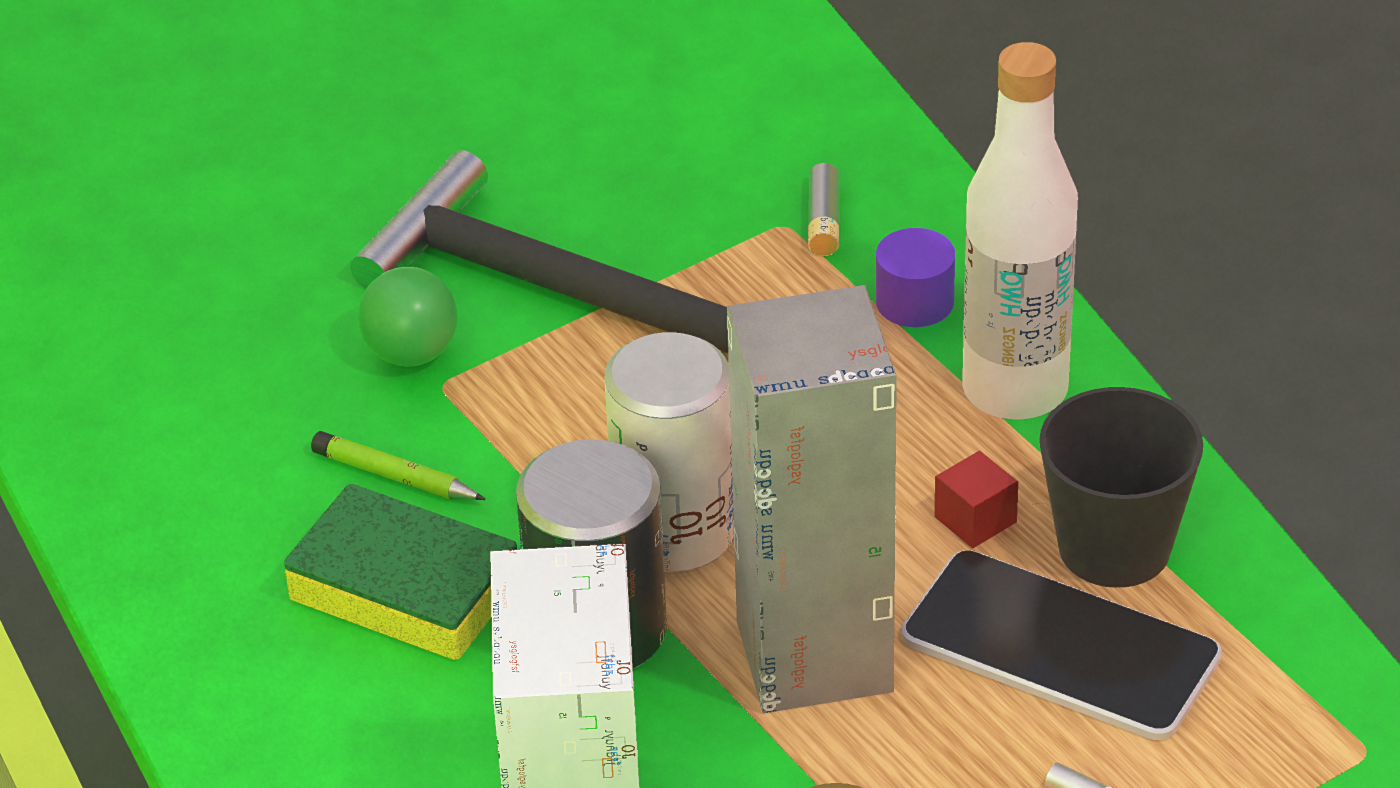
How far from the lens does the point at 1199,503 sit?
83.47 inches

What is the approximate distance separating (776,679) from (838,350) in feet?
0.674

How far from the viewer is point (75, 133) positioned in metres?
2.387

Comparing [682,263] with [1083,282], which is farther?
[1083,282]

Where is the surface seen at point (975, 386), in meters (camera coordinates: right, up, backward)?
(0.154, 0.004, -2.172)

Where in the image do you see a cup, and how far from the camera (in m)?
(1118, 481), 2.104 m

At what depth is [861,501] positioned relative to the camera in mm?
1923

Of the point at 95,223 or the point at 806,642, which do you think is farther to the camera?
the point at 95,223

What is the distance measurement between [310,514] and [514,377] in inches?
6.03

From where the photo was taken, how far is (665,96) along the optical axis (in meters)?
2.398

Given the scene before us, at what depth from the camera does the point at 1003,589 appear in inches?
81.25

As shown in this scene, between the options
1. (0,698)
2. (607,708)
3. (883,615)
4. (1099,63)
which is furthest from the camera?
(1099,63)

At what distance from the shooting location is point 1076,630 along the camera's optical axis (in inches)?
80.32

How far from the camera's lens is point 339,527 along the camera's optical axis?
2.083m

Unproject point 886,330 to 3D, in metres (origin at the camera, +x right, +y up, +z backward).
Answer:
(0.107, 0.037, -2.231)

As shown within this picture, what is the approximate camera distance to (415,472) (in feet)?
7.015

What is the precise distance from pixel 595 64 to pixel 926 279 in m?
0.322

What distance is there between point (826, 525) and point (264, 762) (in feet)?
1.054

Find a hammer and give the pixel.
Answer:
[526,257]
